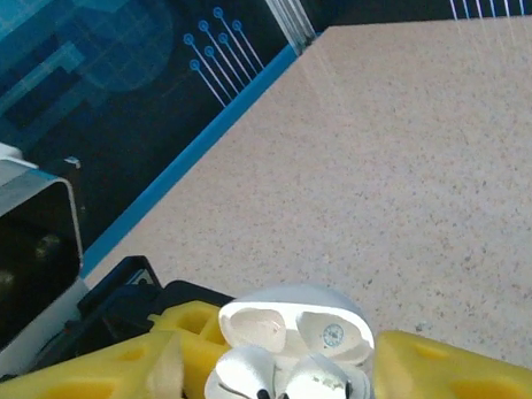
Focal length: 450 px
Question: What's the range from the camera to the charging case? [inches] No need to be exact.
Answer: The image puts the charging case at a depth of 5 in.

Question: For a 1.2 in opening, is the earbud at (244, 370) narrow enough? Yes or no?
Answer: Yes.

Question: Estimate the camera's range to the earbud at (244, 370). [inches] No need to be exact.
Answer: In this image, the depth of the earbud at (244, 370) is roughly 5 in.

